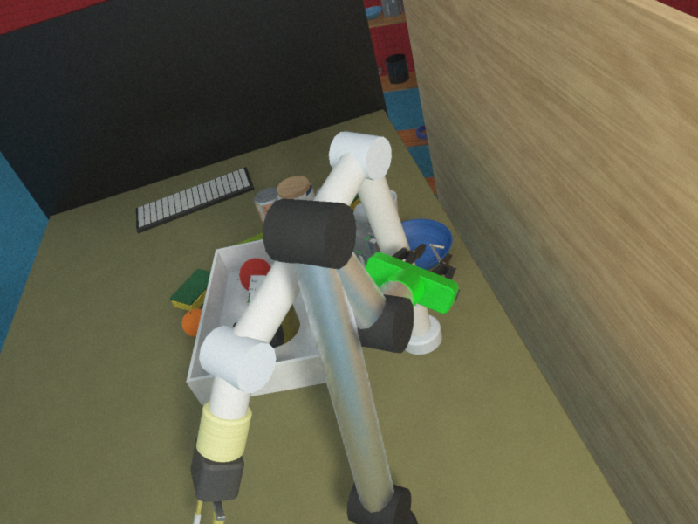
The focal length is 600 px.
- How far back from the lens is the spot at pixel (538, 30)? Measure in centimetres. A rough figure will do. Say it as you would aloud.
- ninety-three centimetres
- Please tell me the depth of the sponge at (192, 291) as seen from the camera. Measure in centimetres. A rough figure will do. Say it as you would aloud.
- one hundred forty-one centimetres
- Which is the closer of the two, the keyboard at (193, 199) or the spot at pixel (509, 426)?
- the spot at pixel (509, 426)
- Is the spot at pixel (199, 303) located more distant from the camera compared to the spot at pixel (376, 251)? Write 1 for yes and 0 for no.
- 1
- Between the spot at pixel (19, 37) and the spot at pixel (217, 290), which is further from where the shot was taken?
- the spot at pixel (19, 37)
